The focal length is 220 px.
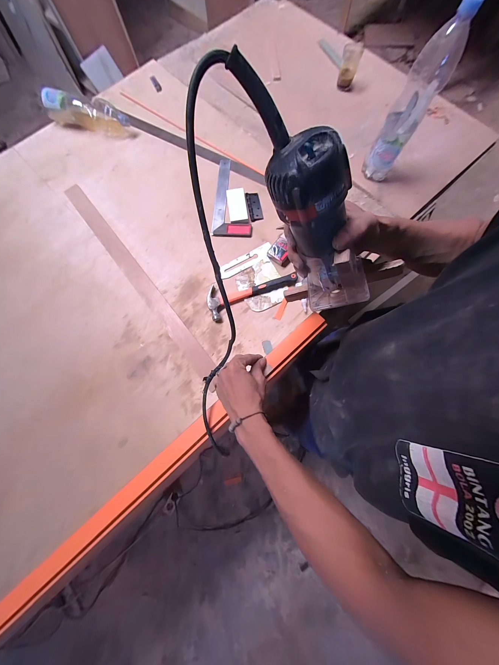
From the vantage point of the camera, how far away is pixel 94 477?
1.791 feet

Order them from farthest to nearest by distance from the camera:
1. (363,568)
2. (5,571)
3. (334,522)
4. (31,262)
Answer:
(31,262) → (5,571) → (334,522) → (363,568)

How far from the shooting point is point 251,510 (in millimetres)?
1280

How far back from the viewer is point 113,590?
1198mm

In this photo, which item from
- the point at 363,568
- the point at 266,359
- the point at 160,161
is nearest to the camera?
the point at 363,568

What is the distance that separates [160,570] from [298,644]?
0.818m

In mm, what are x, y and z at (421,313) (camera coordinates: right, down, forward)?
(220, -24, 277)

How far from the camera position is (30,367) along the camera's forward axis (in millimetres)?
612

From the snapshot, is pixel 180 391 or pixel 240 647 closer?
pixel 180 391

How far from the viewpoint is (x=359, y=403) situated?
13.85 inches

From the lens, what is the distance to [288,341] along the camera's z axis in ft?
1.475

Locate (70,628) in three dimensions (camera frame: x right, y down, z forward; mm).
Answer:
(-922, 1525, 1141)

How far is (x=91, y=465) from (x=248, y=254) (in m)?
0.712

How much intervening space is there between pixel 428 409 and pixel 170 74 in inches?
53.98

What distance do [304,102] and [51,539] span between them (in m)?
1.553

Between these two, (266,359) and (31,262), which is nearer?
(266,359)

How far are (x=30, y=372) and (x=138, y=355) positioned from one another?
0.303 metres

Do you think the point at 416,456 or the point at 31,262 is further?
the point at 31,262

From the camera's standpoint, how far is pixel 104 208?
2.354 ft

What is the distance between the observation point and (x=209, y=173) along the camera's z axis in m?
0.785

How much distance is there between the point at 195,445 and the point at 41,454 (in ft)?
1.572

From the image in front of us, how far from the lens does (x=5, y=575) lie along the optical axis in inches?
19.53

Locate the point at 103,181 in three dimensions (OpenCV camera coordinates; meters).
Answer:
(-0.499, -0.516, 0.735)
